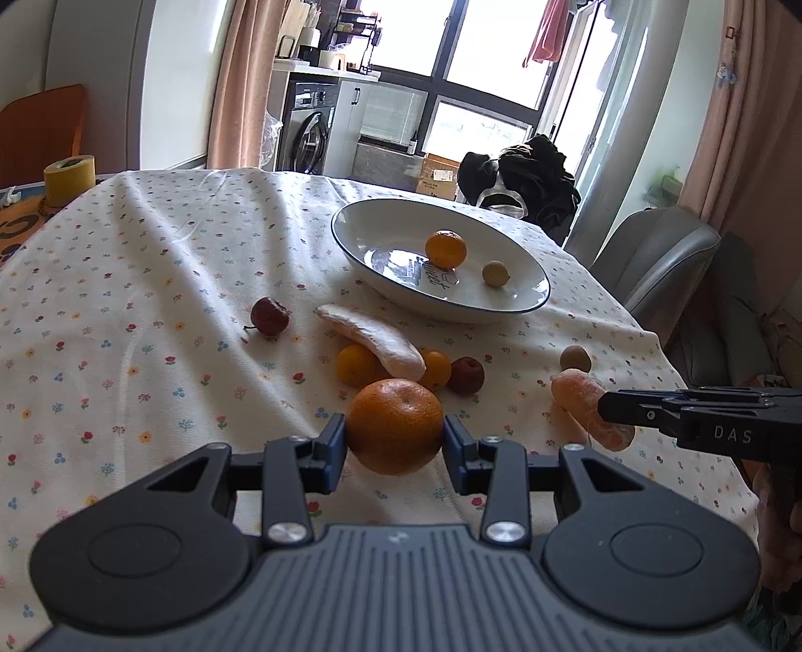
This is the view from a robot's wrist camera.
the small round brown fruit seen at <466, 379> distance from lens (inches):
9.3
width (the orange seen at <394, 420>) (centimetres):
3.6
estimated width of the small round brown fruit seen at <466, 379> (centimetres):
2.3
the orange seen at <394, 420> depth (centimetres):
13.1
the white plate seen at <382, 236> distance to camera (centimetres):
37.0
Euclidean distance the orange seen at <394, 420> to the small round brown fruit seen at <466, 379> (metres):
0.115
